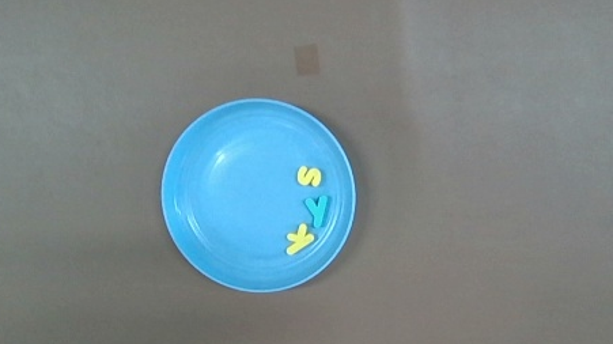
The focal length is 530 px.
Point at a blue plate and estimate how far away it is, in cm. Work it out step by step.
Location: (235, 196)
Edges: (162, 195), (355, 195)
Size in the image = 355 - 162 = 193 px
Actual size ≈ 19.7 cm
Distance from the camera = focal length * actual size / size in the image = 530 * 19.7 / 193 = 54.1 cm
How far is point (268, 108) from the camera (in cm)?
53.7
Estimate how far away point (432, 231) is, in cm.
56.7
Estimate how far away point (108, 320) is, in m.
0.580
